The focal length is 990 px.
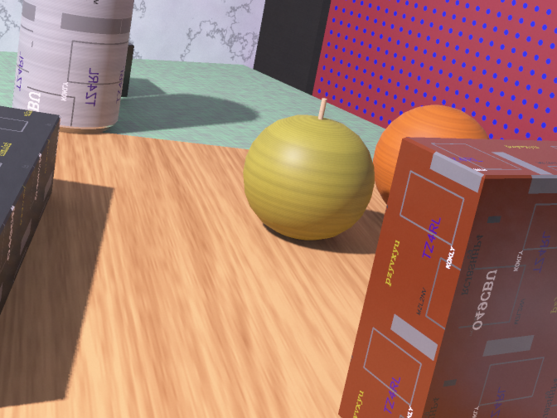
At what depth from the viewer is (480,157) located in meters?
0.294

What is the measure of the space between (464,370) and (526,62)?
54.2 centimetres

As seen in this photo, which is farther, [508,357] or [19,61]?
[19,61]

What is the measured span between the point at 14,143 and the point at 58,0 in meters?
0.179

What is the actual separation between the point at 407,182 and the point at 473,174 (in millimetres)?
28

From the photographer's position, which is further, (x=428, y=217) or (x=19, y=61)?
(x=19, y=61)

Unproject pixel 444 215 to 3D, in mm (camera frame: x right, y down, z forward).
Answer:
(48, 2, 288)

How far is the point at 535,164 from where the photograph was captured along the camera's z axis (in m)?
0.299

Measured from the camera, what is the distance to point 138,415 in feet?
1.016

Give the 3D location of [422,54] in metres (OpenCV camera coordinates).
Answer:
(0.129, -0.138, 0.889)

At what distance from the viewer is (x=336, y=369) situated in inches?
14.39

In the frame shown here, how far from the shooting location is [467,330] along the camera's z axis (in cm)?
29.4

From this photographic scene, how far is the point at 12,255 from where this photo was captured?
0.362 metres

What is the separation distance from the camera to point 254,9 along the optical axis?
0.913m

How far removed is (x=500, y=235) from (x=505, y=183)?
1.6cm

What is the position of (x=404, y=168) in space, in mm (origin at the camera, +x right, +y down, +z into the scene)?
(38, -12, 302)

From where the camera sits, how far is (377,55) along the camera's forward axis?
36.83 inches

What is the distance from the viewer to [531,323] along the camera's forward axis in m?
0.310

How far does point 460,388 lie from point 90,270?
17.3 centimetres

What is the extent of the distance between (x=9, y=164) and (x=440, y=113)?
240 mm
